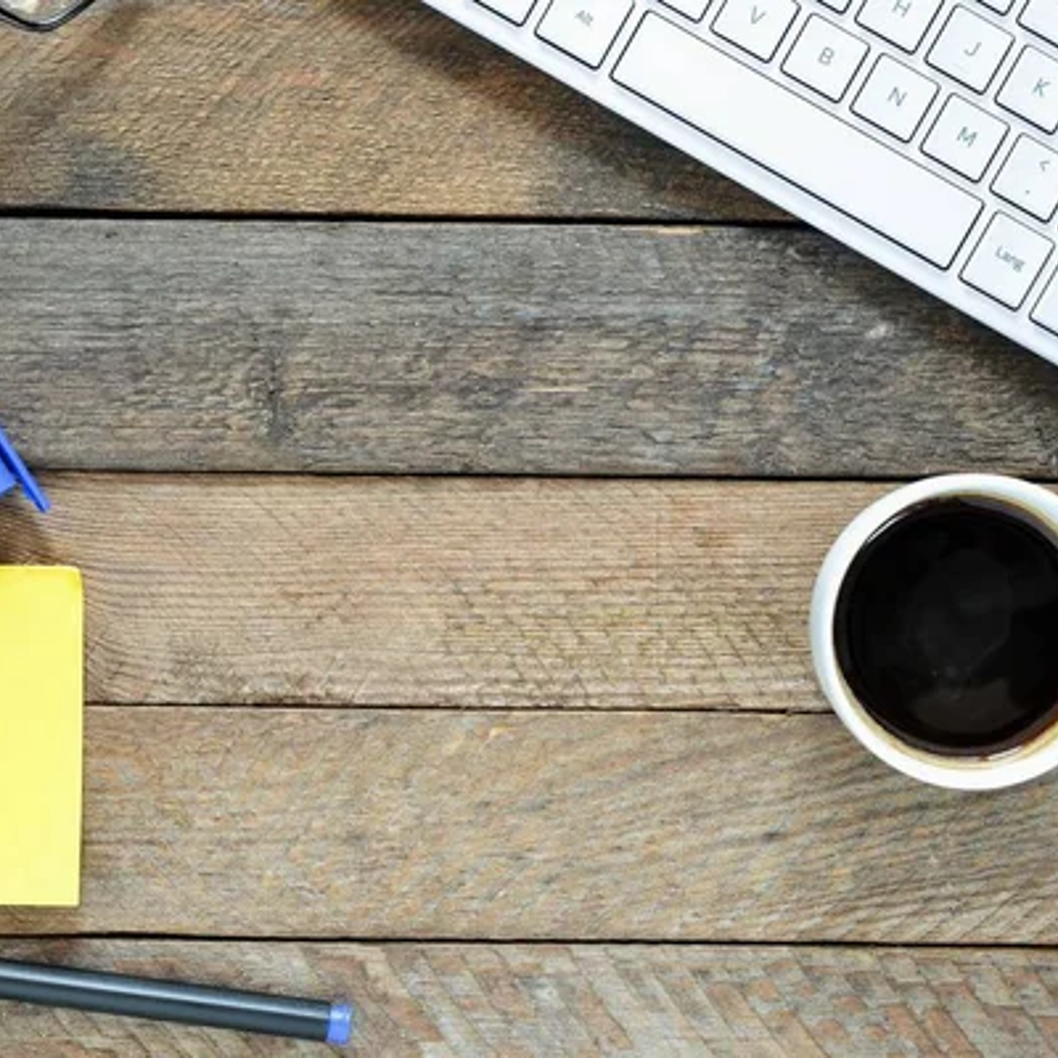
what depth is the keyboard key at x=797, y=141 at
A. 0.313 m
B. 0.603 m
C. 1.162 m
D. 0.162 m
B

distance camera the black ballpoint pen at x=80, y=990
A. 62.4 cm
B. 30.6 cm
A

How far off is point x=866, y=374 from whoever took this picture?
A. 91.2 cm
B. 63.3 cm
B

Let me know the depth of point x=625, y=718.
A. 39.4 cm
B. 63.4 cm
B

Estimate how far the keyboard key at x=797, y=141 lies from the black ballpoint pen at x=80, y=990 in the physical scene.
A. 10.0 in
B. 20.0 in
A

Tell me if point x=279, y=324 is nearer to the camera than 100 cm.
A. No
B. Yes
B

